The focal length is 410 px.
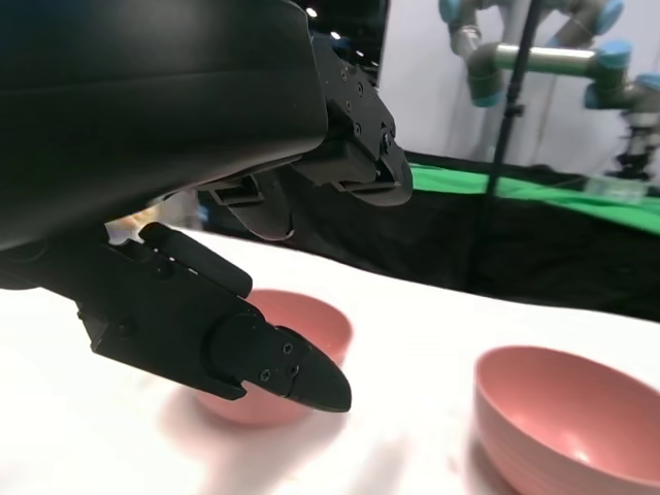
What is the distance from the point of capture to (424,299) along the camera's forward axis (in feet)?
1.625

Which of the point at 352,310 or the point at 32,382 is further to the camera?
the point at 352,310

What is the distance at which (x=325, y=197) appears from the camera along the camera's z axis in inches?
39.74

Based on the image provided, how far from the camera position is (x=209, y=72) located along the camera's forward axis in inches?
2.57

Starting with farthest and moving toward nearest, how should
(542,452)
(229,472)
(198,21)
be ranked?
(229,472) → (542,452) → (198,21)

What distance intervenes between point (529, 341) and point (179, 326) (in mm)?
407

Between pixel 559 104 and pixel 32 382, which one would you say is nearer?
pixel 32 382

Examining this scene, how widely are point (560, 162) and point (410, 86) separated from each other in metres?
0.972

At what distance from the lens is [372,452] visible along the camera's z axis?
24.6cm

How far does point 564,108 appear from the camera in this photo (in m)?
1.859

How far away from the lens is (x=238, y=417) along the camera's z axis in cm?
25.0

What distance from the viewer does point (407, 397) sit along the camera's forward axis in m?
0.303

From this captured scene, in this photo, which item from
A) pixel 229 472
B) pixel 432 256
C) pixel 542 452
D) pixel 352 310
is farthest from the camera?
pixel 432 256

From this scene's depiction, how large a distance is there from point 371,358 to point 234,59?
31.3cm

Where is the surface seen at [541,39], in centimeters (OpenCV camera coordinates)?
(91.4, -92.2, 179.4)

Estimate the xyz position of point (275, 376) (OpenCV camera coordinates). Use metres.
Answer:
(-0.018, 0.038, 0.121)

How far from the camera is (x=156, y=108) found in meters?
0.059

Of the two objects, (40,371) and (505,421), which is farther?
(40,371)

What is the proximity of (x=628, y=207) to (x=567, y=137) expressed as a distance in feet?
3.960

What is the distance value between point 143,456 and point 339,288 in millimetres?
305

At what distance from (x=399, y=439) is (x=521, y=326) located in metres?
0.258

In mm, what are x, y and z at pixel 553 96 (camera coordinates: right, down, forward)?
(1002, -697, 1867)

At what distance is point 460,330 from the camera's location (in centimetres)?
42.6
